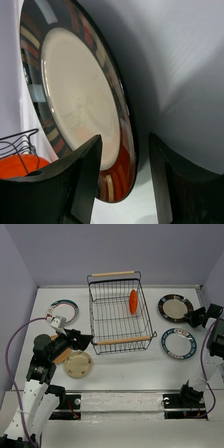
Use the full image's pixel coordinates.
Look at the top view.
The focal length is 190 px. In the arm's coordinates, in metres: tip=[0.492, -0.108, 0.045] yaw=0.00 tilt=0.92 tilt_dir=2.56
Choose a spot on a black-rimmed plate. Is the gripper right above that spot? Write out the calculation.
Black-rimmed plate: at (75, 103)
Going straight down, the gripper lands at: (137, 131)
Offset right in the picture ≈ -0.091 m
Offset up in the picture ≈ 0.004 m
Picture right, in the arm's axes = (cos(yaw), sin(yaw)) = (cos(0.00), sin(0.00)) = (1.000, 0.000)
Picture up, in the arm's axes = (-sin(yaw), cos(yaw)) = (0.000, 1.000)
Move = offset right × picture right + offset up × picture up = -0.091 × (1.000, 0.000) + 0.004 × (0.000, 1.000) = (-0.091, 0.004) m
Target = tip + move = (0.492, -0.108) + (-0.091, 0.004) = (0.401, -0.104) m
Distance to move = √((-0.091)² + 0.004²) = 0.091 m
Lined up (within 0.02 m)? 0.091 ≥ 0.02, so no
